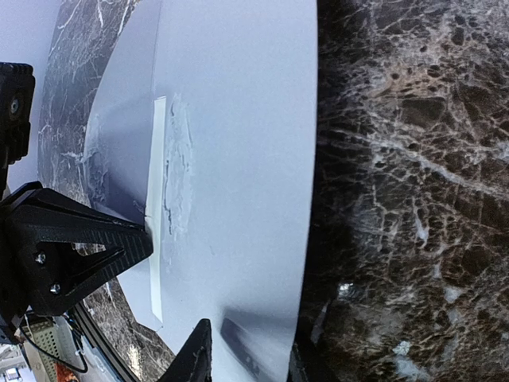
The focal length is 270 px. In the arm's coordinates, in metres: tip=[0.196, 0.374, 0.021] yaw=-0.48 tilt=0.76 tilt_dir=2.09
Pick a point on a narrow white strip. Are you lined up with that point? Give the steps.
Narrow white strip: at (156, 169)
Where the gripper would land if lowered straight down: (258, 323)
Gap right in the picture ~ -0.069 m
Gap up in the picture ~ 0.061 m
Picture right, in the arm's axes = (cos(yaw), sin(yaw)) = (cos(-0.48), sin(-0.48)) = (0.887, -0.462)
Picture up, in the arm's axes = (-sin(yaw), cos(yaw)) = (0.462, 0.887)
Move = gap right * picture right + gap up * picture up = -0.069 * (0.887, -0.462) + 0.061 * (0.462, 0.887) = (-0.033, 0.086) m
New position = tip + move = (0.196, 0.374) + (-0.033, 0.086) = (0.163, 0.460) m
Distance to move = sqrt((-0.033)**2 + 0.086**2) = 0.092 m
Lined up (within 0.02 m)? 0.092 >= 0.02, so no
